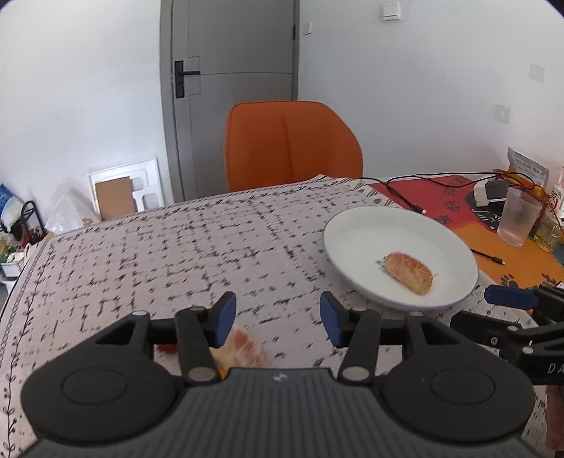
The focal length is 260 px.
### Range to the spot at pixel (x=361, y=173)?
Estimated at 84.3 cm.

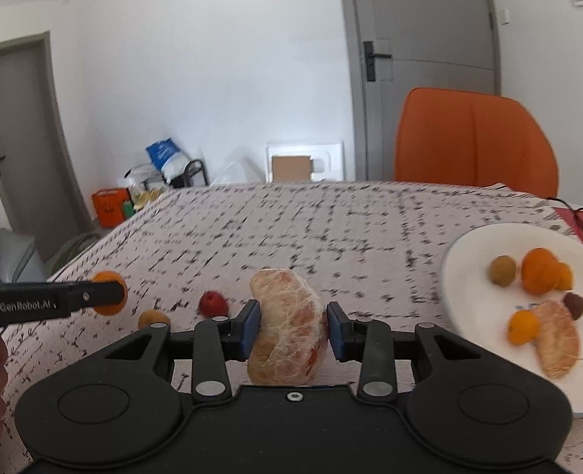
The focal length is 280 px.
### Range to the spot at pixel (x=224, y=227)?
Estimated at 36.3 cm.

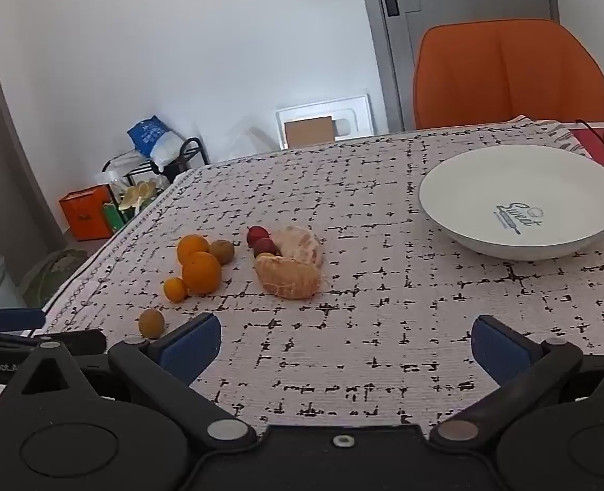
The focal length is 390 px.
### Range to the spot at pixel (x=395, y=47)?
Estimated at 157.7 cm.

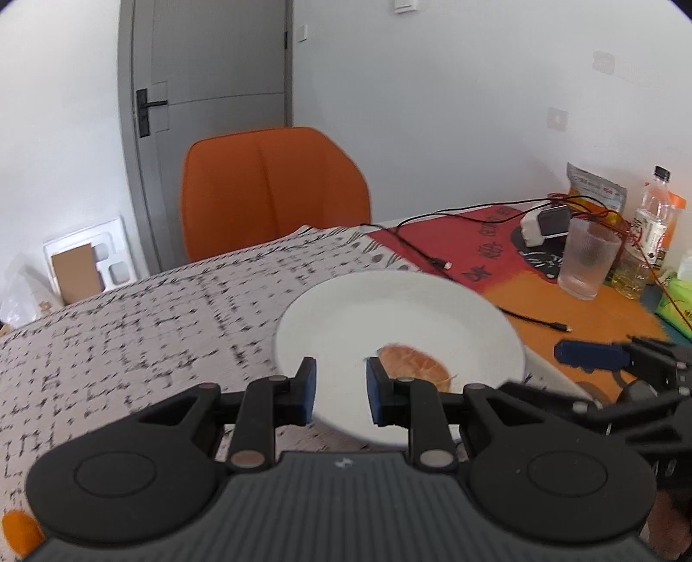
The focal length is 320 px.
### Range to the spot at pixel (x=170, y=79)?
Estimated at 110.1 cm.

